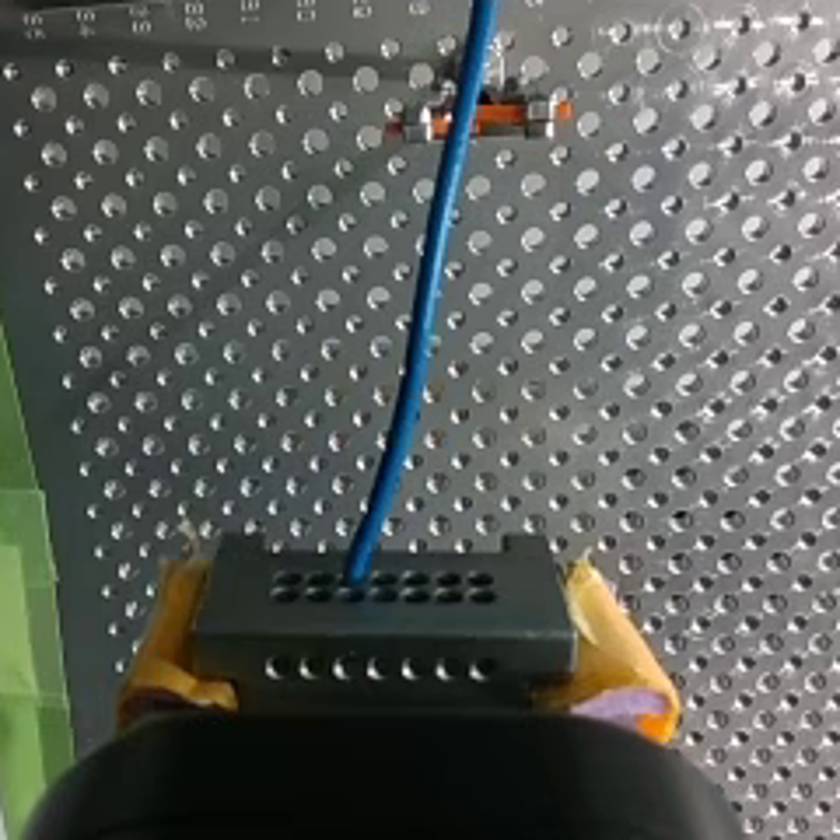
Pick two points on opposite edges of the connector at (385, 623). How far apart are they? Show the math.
Physical span ≈ 4.1 cm
Opposite edges: (187, 623), (572, 623)
Span in the image = 572 − 187 = 385 px
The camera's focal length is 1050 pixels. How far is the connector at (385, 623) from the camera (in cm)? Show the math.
Depth = focal length × physical span ÷ span in the image = 1050 × 4.1 ÷ 385 = 11.2 cm
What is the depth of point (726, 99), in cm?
37.4
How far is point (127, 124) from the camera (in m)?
0.394
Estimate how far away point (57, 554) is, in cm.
47.1
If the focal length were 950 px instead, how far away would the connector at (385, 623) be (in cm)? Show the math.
Depth = focal length × physical span ÷ span in the image = 950 × 4.1 ÷ 385 = 10.1 cm
